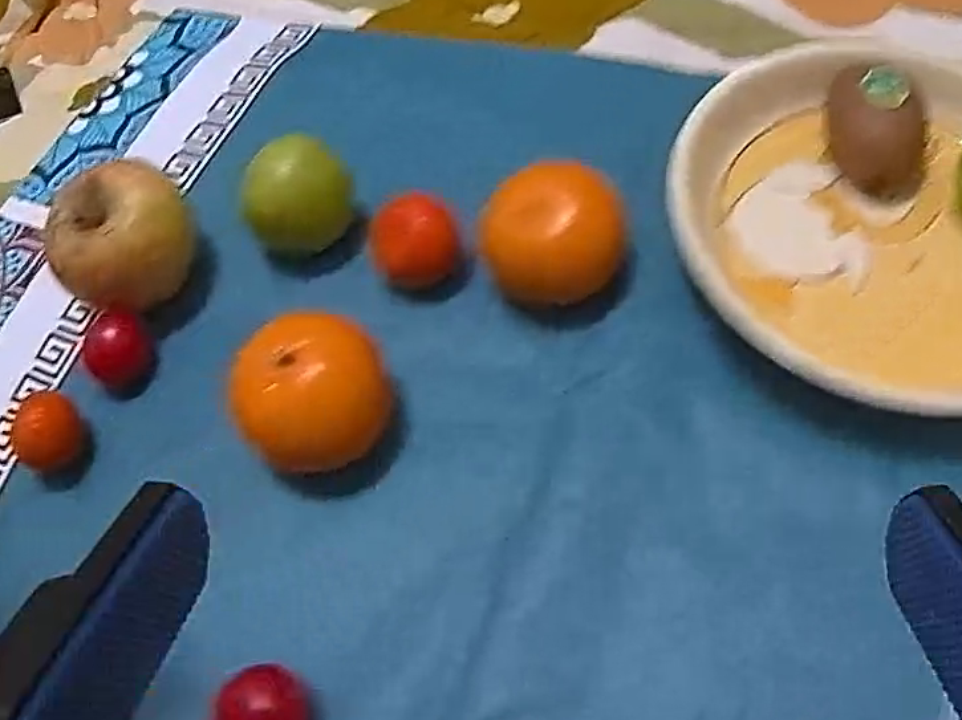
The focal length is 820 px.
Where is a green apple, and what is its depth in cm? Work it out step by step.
Pixel: (297, 190)
Endpoints: (257, 239), (339, 156)
Size in the image = √((339 − 257)² + (239 − 156)²) = 117 px
Real size ≈ 5.1 cm
Distance = focal length × real size / size in the image = 820 × 5.1 / 117 = 35.7 cm
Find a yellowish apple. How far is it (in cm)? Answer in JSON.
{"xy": [122, 232], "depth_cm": 31.3}
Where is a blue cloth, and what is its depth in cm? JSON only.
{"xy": [607, 554], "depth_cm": 26.7}
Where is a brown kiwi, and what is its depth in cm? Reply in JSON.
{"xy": [875, 133], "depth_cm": 32.8}
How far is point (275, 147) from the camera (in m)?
0.340
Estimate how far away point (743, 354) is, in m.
0.310
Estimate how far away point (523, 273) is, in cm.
30.9
